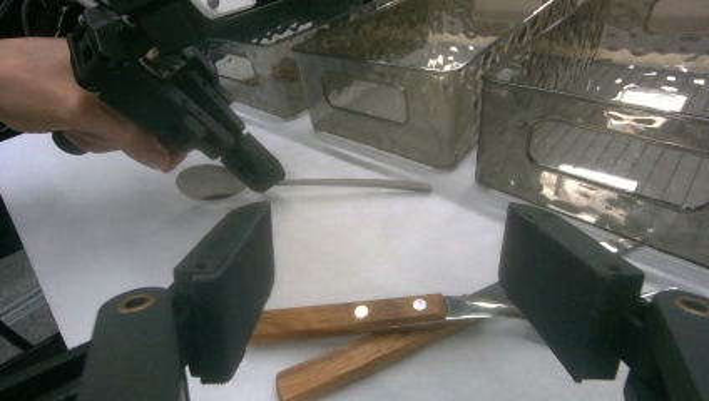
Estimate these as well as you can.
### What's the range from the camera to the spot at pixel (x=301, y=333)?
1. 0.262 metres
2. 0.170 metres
2.

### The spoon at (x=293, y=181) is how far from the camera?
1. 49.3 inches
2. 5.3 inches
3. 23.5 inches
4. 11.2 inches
4.

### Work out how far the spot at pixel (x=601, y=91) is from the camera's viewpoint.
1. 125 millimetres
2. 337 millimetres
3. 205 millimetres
2.

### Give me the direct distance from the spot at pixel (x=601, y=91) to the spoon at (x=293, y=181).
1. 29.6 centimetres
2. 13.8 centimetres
1.

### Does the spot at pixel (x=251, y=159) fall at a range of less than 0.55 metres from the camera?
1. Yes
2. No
1.

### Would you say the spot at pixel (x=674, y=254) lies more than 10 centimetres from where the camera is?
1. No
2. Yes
2.

